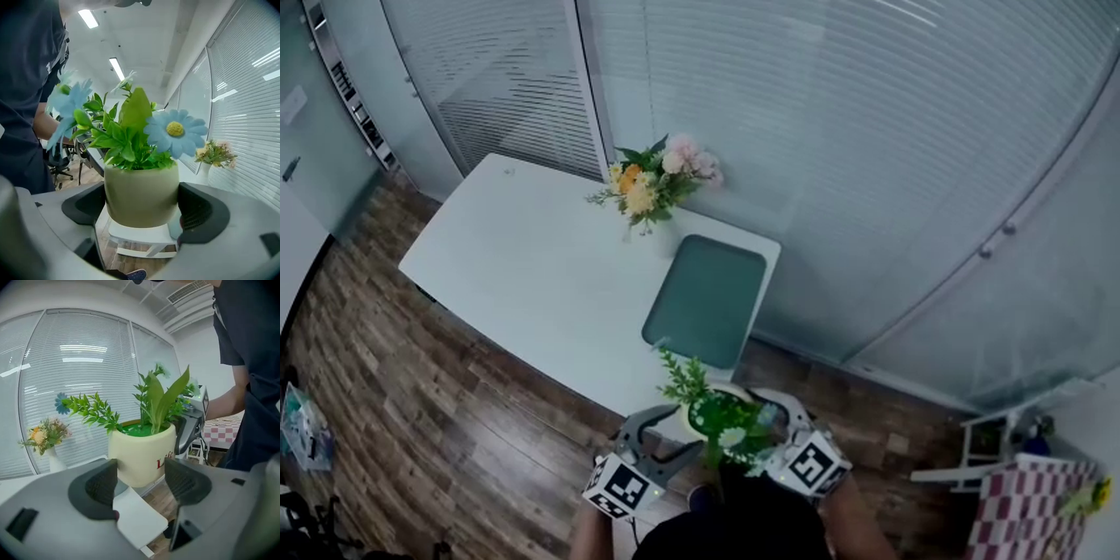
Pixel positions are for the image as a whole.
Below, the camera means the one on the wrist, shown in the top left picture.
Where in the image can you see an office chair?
(62, 161)

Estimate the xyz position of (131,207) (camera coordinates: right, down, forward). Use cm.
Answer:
(-1.0, 7.3, 7.4)

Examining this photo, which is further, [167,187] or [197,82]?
[197,82]

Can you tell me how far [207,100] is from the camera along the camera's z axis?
2.038 ft

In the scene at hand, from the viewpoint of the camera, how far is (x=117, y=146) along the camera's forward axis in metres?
0.088

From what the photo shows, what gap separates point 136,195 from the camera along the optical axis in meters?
0.073

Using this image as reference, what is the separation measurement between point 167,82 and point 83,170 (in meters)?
3.514

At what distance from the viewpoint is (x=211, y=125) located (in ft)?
1.833

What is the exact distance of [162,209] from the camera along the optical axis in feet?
0.248

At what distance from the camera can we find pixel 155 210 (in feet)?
0.243

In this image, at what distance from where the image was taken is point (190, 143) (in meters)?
0.072

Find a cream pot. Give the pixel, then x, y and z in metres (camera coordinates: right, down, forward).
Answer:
(140, 194), at (0.000, 0.053, 0.073)

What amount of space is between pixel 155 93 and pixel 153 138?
3.303 m

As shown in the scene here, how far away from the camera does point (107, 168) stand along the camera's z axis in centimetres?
8.7

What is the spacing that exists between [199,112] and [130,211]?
3.334 ft

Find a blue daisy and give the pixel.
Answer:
(175, 132)

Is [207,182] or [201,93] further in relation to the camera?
[201,93]

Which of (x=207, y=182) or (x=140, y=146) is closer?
(x=140, y=146)

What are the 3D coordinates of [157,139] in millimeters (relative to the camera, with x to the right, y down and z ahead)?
(17, 0, 79)

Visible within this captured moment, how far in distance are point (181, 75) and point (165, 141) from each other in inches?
74.79
